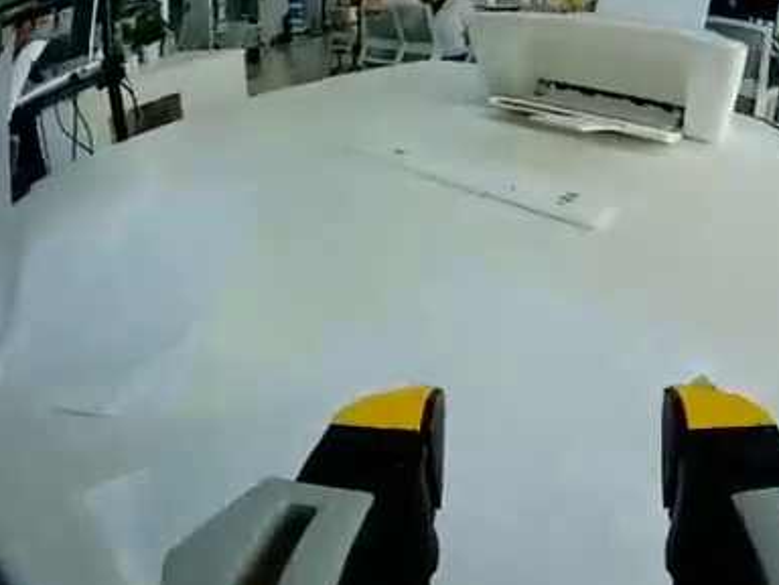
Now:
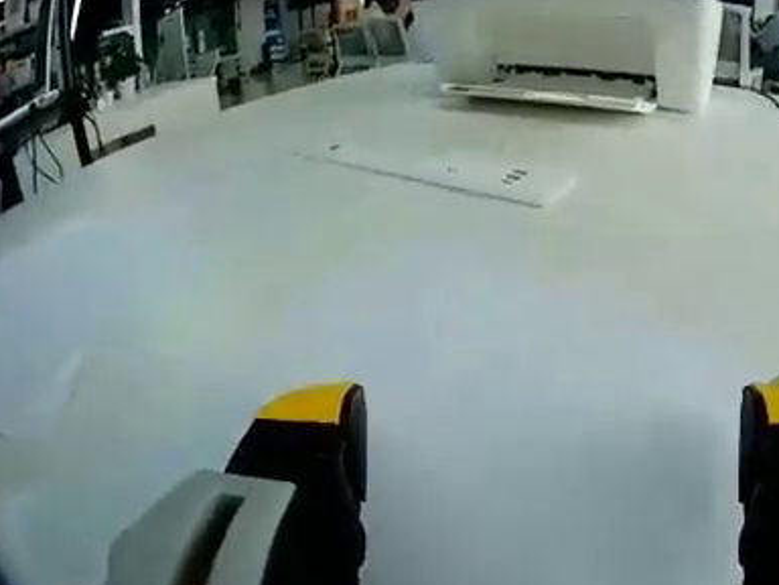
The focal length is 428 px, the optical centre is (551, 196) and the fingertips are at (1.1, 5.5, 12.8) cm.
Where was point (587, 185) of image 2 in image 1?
[625, 212]
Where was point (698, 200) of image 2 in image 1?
[716, 231]
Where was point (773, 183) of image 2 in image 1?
[778, 220]
